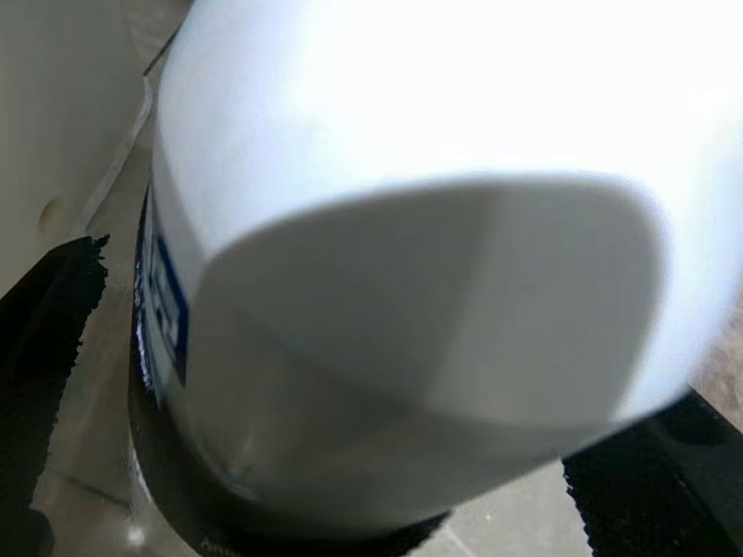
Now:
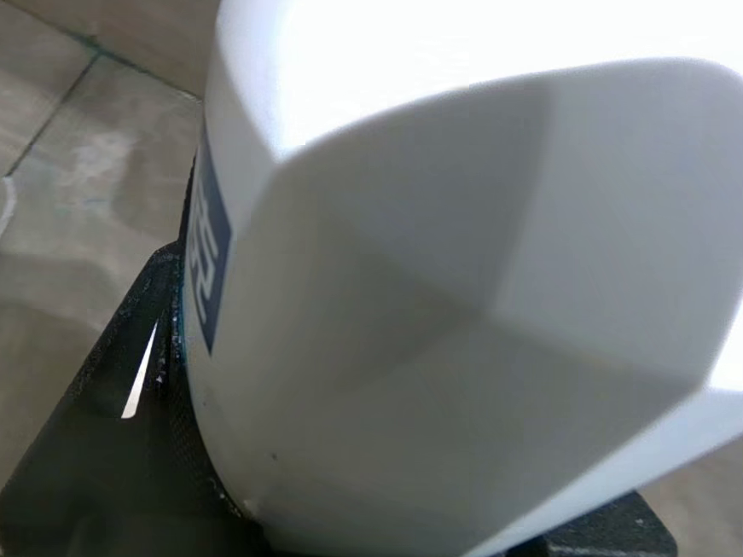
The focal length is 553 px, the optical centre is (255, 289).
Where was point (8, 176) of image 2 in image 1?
[146, 75]
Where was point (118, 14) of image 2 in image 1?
out of view
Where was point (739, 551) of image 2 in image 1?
out of view
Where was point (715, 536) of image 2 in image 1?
out of view
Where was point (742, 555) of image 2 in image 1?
out of view
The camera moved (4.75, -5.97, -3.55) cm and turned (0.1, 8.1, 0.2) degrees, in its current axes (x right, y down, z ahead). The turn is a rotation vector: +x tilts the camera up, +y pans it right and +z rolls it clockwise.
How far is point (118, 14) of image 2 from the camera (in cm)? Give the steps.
Match in image 1: out of view, so can't triangulate
Depth ≈ 39.2 cm
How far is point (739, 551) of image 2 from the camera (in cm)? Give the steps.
Match in image 1: out of view, so can't triangulate
Depth ≈ 39.1 cm
